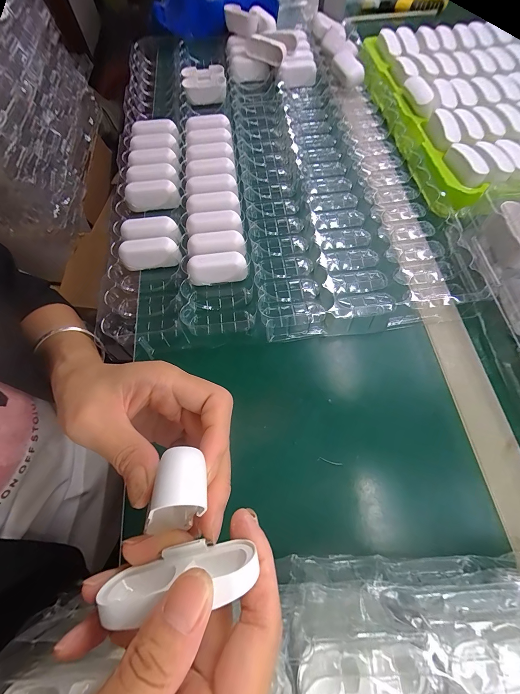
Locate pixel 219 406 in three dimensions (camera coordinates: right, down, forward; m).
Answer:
(-0.023, 0.033, 0.154)

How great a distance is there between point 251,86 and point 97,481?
1.979ft

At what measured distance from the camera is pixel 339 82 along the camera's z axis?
443mm

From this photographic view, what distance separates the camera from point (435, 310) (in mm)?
285

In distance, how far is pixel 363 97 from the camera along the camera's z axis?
1.460 feet

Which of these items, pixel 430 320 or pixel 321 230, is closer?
pixel 430 320

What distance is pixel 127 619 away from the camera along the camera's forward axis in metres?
0.106

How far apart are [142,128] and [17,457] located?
0.424 meters

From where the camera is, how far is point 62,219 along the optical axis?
0.730m

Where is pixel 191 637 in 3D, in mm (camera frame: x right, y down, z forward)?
(-23, 99, 95)

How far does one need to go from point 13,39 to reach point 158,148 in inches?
24.84

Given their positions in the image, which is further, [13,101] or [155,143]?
[13,101]

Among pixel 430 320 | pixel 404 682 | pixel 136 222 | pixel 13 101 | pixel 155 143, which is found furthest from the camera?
pixel 13 101

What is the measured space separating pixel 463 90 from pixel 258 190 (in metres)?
0.360

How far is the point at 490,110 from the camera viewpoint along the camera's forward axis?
15.15 inches

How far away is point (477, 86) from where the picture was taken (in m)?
0.420

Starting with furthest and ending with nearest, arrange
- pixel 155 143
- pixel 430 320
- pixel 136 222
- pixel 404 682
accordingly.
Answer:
pixel 155 143, pixel 136 222, pixel 430 320, pixel 404 682

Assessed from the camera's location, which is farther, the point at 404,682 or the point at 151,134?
the point at 151,134

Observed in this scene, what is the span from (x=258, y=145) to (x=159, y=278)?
0.822 feet

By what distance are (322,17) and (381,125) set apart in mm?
247

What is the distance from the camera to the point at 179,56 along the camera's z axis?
18.32 inches

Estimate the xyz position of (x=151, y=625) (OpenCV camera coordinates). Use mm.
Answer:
(-38, 97, 96)

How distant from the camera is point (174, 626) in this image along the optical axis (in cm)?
9.4
